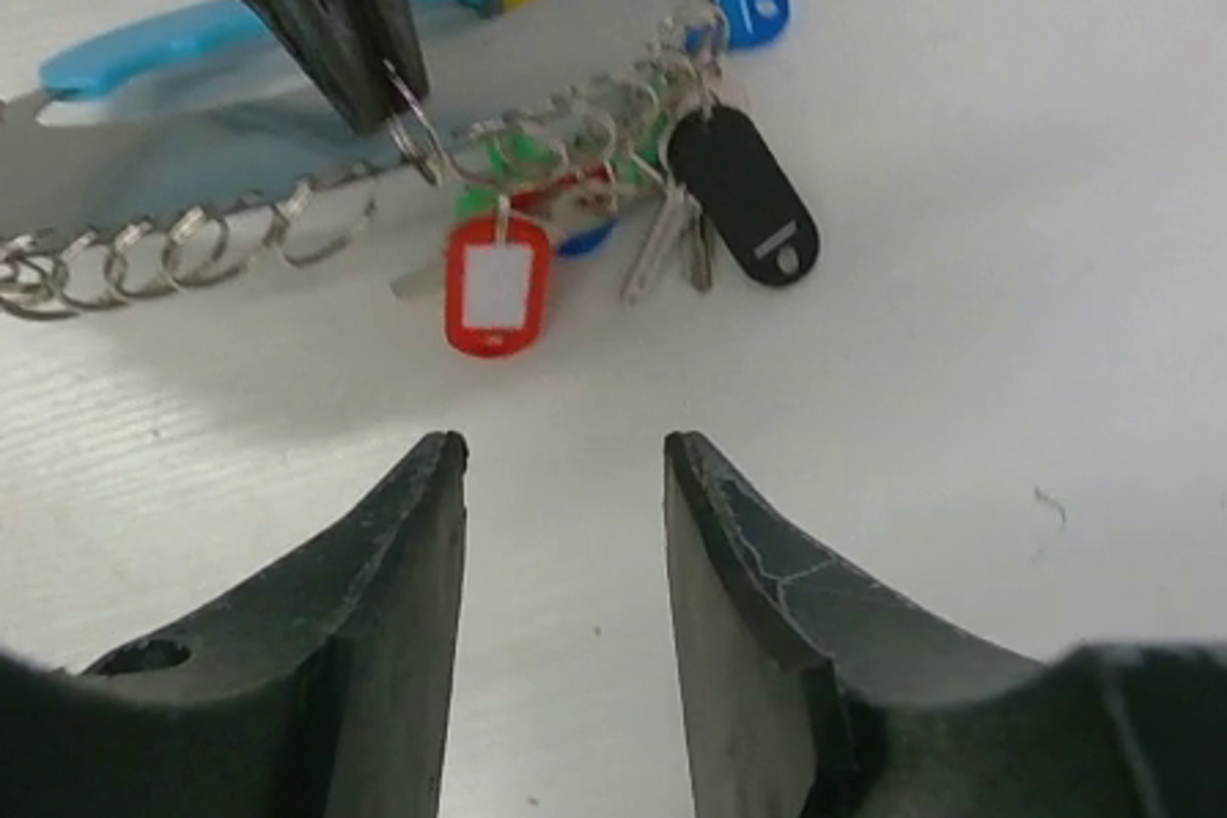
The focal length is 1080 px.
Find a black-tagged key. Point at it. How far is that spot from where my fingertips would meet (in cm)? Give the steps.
Where the fingertips would meet: pixel (566, 452), depth ≈ 14.9 cm
Black-tagged key: pixel (717, 149), depth ≈ 25.6 cm
Forward = object depth − fingertip depth = 25.6 − 14.9 = 10.7 cm
Right of the fingertips ≈ 3.5 cm
Down from the fingertips ≈ -6.0 cm
Straight-line distance = √(forward² + right² + down²) = √(10.7² + 3.5² + (-6.0)²) = 12.8 cm
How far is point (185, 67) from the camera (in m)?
0.252
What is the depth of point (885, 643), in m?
0.077
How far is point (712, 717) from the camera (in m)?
0.099
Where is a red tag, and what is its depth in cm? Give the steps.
Position in the image: (498, 256)
Edge pixels: (449, 282), (547, 288)
Apparent span = √((547 − 449)² + (288 − 282)²) = 98 px
True span ≈ 2.2 cm
Distance = focal length × true span ÷ apparent span = 1080 × 2.2 ÷ 98 = 24.2 cm
